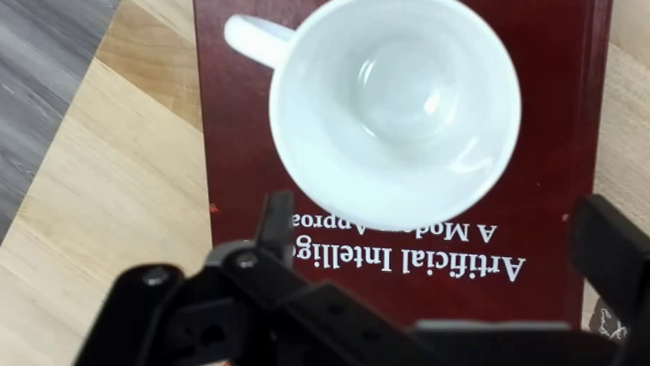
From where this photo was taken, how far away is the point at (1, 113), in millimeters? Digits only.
1354
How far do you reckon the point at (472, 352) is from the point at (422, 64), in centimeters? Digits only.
16.8
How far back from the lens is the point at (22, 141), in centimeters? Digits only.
136.6
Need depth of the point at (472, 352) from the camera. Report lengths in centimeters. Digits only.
9.1
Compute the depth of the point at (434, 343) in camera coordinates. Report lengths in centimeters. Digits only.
9.2
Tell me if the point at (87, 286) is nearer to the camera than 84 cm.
Yes
